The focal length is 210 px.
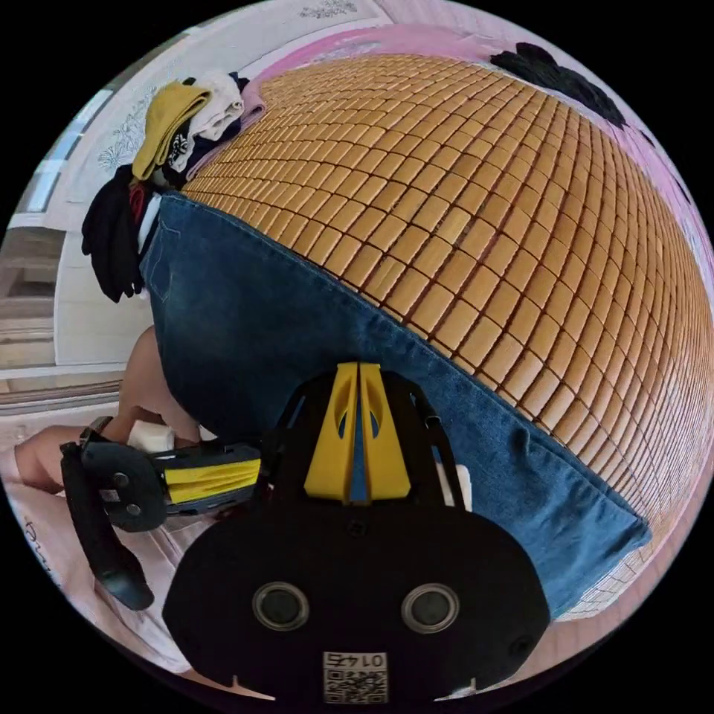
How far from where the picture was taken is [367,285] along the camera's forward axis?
0.644ft

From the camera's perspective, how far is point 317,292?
0.619 feet

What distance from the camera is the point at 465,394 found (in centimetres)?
16.7

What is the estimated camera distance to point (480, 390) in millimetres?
164

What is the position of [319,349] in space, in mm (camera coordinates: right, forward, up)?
(-37, 197, 14)

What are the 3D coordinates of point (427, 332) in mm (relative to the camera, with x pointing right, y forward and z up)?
(63, 184, 29)

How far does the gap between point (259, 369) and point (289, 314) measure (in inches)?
2.82

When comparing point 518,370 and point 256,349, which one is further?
point 256,349

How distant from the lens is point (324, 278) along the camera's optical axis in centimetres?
18.5

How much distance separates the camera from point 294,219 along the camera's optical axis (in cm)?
21.9

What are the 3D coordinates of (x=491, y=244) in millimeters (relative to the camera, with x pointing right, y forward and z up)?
(132, 161, 119)

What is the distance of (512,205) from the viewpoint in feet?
0.481

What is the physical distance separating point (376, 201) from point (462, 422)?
0.803 ft

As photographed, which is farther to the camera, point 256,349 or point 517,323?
point 256,349

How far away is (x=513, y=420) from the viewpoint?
0.516 ft

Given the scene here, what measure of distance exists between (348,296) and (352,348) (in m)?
0.047

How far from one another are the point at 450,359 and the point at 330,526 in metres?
0.161

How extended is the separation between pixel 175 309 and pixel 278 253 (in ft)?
0.693

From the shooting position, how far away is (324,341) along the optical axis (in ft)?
0.637

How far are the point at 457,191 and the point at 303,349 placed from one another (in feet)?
0.779
